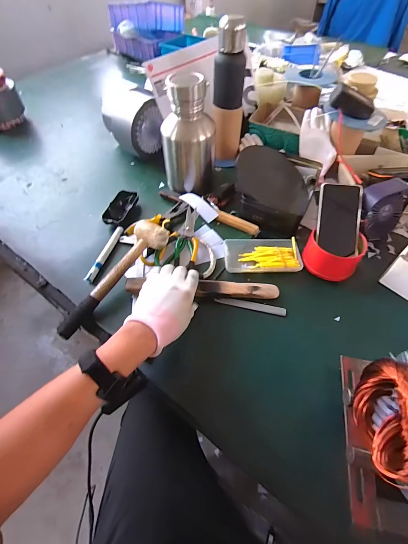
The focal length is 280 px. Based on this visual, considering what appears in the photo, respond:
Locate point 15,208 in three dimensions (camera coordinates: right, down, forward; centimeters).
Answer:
(-47.0, -15.9, 68.8)

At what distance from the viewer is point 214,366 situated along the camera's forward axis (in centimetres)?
46.5

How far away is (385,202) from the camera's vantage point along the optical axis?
1.824 ft

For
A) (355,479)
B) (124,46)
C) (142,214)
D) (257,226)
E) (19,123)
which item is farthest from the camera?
(124,46)

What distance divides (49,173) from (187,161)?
1.294 ft

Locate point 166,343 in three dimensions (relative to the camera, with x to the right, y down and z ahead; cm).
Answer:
(-5.4, 10.4, 40.4)

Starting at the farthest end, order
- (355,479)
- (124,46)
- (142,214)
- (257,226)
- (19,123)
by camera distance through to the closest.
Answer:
(124,46) → (19,123) → (142,214) → (257,226) → (355,479)

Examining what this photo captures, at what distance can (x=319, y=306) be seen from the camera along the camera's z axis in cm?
50.7

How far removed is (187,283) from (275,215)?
0.877ft

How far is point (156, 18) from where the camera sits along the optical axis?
1.125 metres

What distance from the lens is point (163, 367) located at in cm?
45.2

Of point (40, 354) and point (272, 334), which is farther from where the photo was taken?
point (40, 354)

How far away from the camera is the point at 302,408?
17.91 inches

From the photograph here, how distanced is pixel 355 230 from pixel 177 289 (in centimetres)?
36.4

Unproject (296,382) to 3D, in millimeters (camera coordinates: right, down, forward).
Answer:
(156, 186, 468)

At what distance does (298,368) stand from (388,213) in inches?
14.57

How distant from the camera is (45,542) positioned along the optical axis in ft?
2.650

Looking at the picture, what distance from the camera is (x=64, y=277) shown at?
0.518 meters

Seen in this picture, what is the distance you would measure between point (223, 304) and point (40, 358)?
3.675 feet

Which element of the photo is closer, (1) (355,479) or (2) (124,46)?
(1) (355,479)

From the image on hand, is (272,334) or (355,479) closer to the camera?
(355,479)

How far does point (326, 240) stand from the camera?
53.2cm

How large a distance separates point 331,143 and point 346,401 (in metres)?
0.630
